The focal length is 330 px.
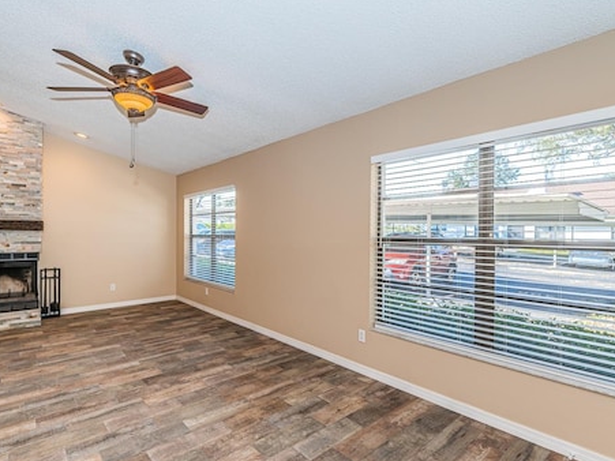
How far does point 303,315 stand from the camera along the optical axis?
397 centimetres

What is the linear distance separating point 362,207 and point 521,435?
2.19 meters

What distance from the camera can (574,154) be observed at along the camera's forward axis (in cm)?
228

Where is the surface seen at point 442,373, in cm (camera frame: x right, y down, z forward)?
(112, 120, 276)

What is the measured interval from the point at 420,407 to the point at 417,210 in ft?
5.46

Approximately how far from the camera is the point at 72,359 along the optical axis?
3463 millimetres

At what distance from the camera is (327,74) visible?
278 cm

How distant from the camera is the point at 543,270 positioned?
7.73 feet

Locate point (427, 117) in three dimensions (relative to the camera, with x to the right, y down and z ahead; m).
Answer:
(1.02, -0.96, 2.94)

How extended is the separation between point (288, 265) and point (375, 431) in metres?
2.24

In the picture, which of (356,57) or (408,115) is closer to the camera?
(356,57)

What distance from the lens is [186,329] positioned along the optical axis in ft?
15.4

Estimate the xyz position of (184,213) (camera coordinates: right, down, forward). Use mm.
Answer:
(-2482, -326, 6540)

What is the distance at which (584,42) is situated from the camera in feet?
7.28

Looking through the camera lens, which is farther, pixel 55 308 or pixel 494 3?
pixel 55 308

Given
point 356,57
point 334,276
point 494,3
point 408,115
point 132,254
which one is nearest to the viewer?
point 494,3

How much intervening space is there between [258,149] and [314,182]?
1.28 meters

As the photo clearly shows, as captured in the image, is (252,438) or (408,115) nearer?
(252,438)

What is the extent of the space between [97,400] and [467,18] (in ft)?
12.7

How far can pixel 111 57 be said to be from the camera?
289 cm

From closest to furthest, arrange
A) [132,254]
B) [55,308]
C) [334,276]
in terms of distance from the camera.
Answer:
1. [334,276]
2. [55,308]
3. [132,254]

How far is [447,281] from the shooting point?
283cm

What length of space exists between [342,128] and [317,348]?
2.47 m
